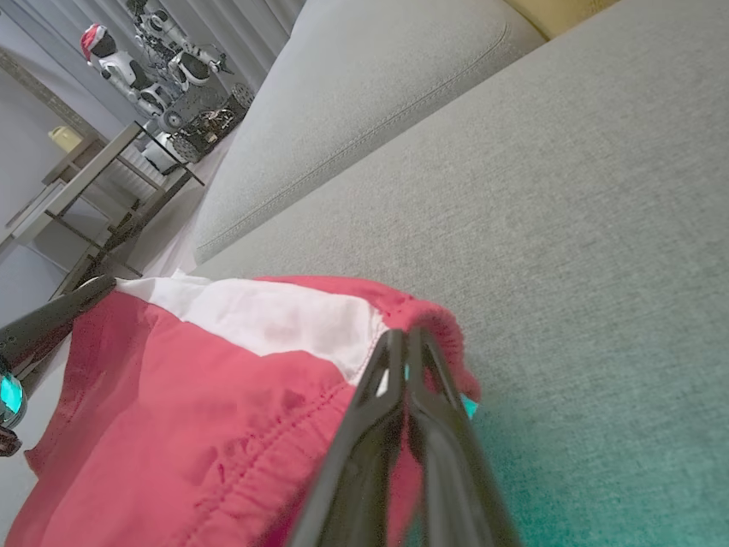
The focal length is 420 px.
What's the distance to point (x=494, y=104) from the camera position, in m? Approx. 0.268 m
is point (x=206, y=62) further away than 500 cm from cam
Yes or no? No
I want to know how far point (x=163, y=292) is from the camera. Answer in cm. Approx. 29.0 cm
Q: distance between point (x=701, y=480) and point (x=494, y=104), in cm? Approx. 23.8 cm
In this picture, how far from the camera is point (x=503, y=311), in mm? Approx. 149 mm
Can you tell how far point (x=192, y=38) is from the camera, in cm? Approx. 341.6 cm
